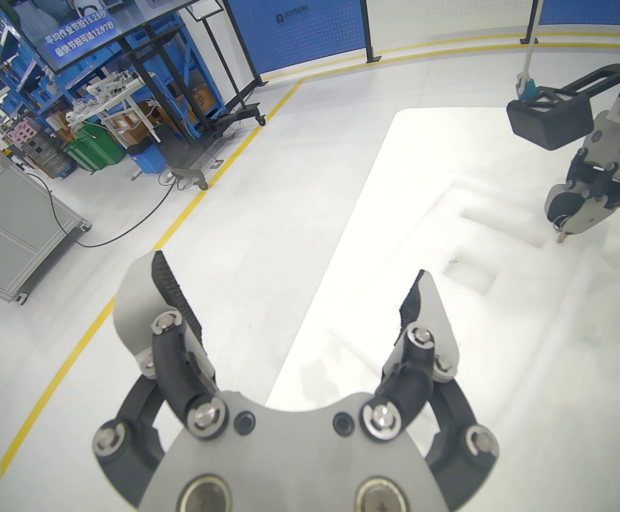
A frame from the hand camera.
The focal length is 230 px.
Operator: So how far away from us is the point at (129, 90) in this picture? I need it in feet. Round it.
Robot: 6 feet
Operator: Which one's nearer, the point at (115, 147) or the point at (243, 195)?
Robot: the point at (243, 195)
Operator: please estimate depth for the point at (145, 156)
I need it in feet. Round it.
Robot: 8 feet
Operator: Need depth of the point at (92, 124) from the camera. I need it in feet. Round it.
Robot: 9 feet
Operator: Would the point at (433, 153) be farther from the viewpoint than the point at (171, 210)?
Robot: no
